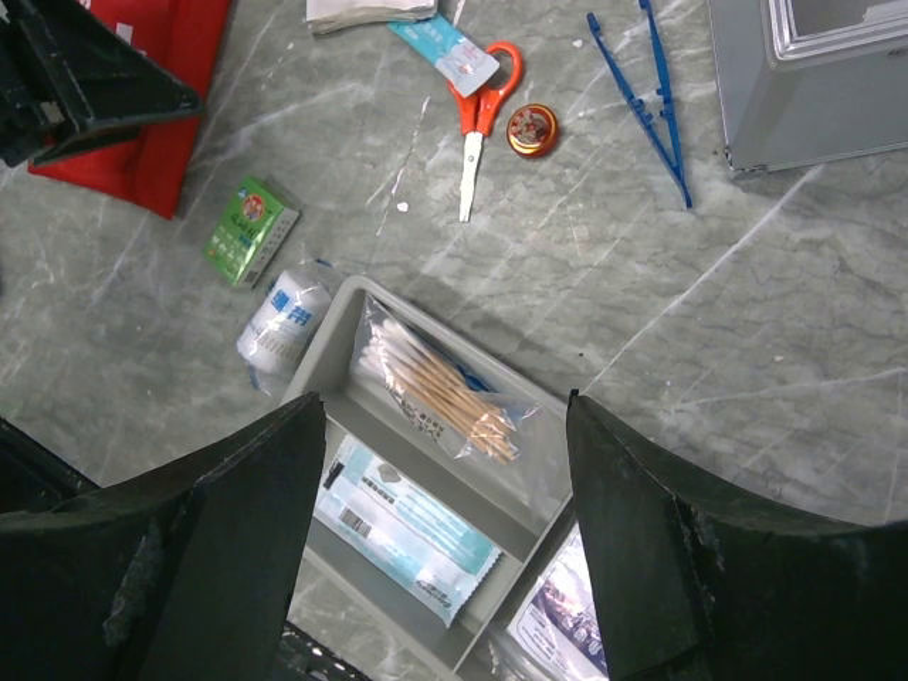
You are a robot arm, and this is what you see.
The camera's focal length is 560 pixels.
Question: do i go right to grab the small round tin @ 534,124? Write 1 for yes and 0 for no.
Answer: 1

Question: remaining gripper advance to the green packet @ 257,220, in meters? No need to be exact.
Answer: About 0.18 meters

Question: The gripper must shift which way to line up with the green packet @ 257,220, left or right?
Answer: Left

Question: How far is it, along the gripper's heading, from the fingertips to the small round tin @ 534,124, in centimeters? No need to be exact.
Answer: About 18 centimeters

